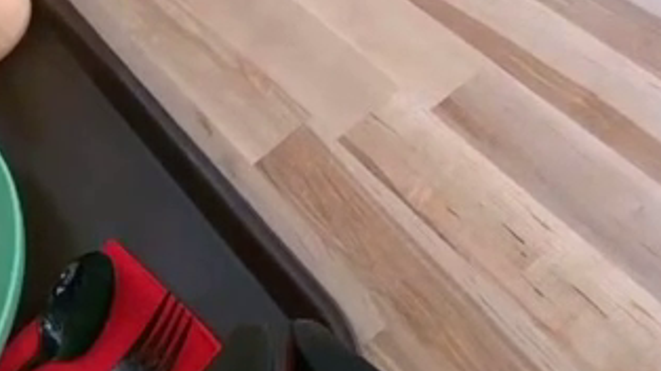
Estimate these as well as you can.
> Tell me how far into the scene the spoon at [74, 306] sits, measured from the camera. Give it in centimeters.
Looks like 33.1 cm.
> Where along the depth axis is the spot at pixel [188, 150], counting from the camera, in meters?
0.372 m.
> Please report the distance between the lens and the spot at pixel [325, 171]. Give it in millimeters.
It's about 377 mm away.
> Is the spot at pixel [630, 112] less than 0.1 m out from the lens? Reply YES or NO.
NO
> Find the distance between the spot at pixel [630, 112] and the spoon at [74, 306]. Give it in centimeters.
approx 29.2 cm
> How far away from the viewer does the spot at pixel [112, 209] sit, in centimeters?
38.1 cm, roughly.
